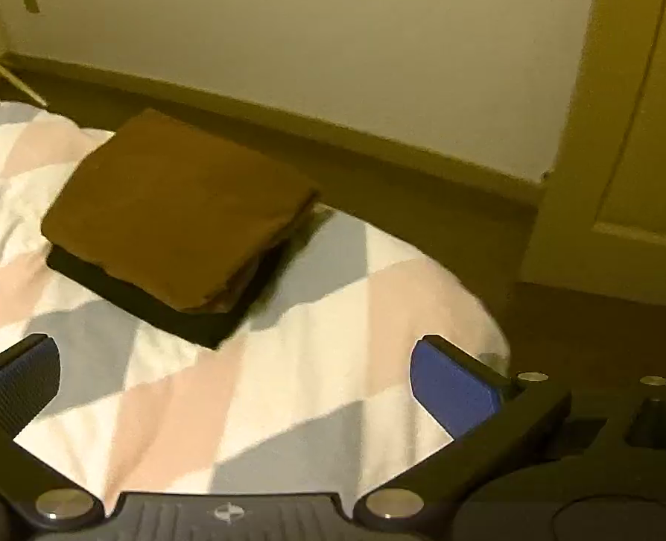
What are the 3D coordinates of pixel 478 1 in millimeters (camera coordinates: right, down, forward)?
(375, -633, 1217)

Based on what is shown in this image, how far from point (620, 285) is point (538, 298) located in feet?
0.754

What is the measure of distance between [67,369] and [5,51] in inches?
82.25

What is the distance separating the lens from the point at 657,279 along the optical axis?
127.8 centimetres

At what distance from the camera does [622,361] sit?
1.248 meters

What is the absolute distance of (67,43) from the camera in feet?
5.945

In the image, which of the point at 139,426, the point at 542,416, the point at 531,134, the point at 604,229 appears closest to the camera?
the point at 542,416

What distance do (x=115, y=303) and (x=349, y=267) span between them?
9.59 inches

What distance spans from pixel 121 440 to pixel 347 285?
264 mm

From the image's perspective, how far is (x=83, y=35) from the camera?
1747 mm

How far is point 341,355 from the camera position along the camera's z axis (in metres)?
0.514

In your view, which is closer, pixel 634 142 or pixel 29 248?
pixel 29 248

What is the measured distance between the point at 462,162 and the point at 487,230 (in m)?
0.215

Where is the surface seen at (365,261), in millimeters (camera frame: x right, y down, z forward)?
(34, -9, 583)

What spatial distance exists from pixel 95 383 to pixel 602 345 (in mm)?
1205

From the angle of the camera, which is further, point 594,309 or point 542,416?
point 594,309

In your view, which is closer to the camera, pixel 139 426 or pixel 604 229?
pixel 139 426

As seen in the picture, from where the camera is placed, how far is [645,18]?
84.0cm

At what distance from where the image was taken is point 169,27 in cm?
160.9

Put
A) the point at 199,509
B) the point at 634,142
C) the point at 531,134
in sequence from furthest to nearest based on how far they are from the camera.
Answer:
1. the point at 531,134
2. the point at 634,142
3. the point at 199,509

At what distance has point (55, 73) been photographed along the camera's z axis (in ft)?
6.424

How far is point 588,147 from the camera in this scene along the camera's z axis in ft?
3.559

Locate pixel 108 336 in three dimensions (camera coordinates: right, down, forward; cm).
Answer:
(-21.9, 6.8, 52.0)
